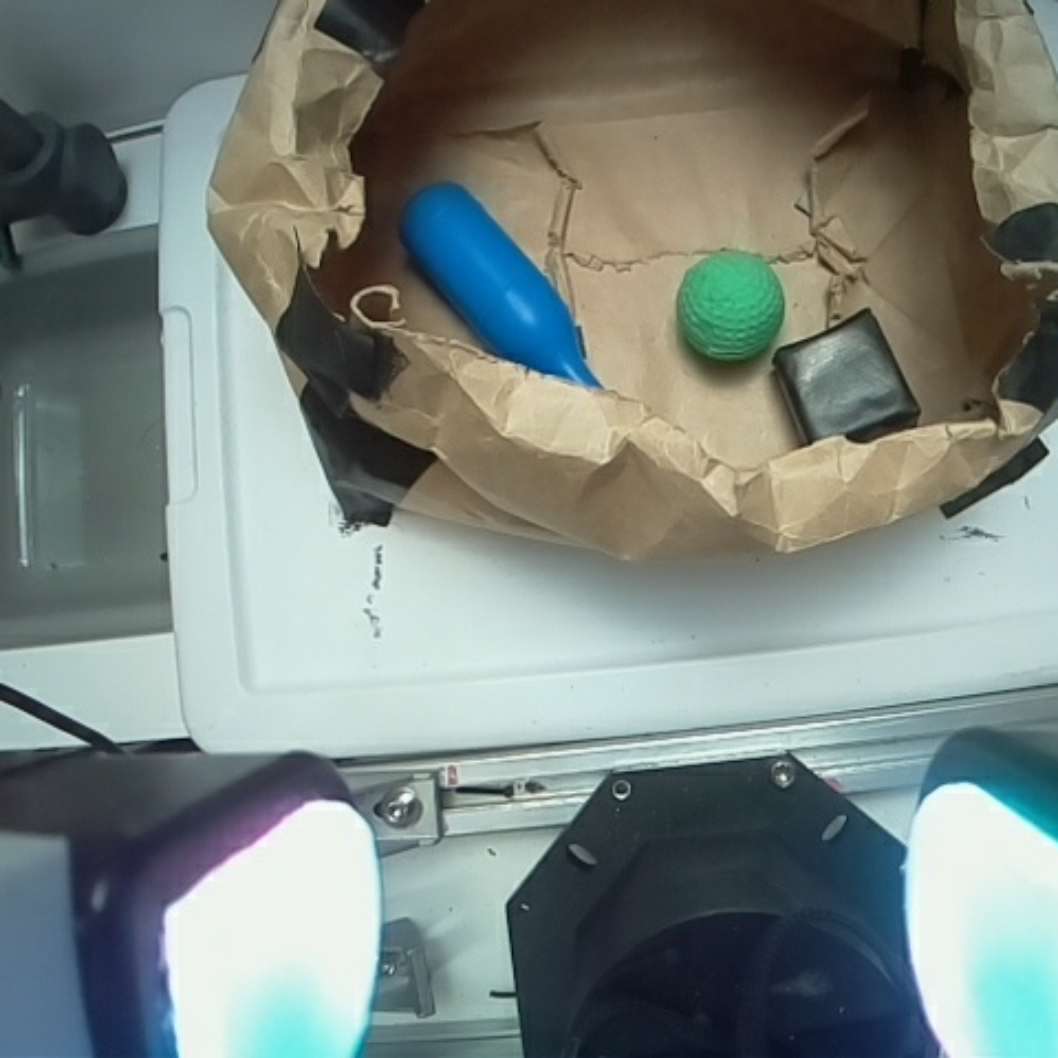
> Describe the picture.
An open brown paper bag on a white plastic surface holds a blue bottle-shaped object, a green ball and a black block, with dark gripper parts in the foreground.
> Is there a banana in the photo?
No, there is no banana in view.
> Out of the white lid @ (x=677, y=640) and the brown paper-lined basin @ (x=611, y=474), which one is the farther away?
The white lid
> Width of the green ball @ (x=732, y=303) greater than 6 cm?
No
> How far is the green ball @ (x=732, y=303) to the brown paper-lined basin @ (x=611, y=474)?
10.9 cm
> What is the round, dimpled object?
It is a ball.
